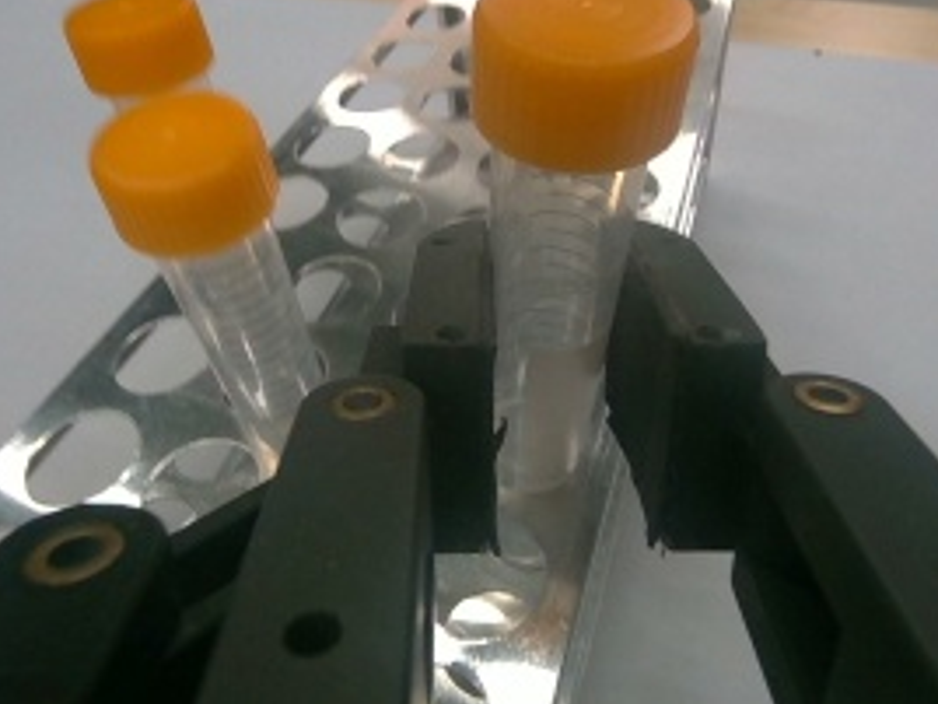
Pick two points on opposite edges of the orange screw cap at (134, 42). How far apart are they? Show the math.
Real size ≈ 2.0 cm
Edge pixels: (78, 61), (201, 20)
Size in pixels = √((201 − 78)² + (61 − 20)²) = 130 px
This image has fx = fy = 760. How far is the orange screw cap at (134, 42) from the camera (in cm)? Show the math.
Distance from the camera = focal length × real size ÷ size in pixels = 760 × 2.0 ÷ 130 = 11.7 cm
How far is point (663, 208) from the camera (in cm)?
16.6
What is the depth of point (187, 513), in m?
0.11
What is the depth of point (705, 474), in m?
0.08
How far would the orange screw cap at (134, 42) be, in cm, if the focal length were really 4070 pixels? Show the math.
Distance from the camera = focal length × real size ÷ size in pixels = 4070 × 2.0 ÷ 130 = 62.6 cm
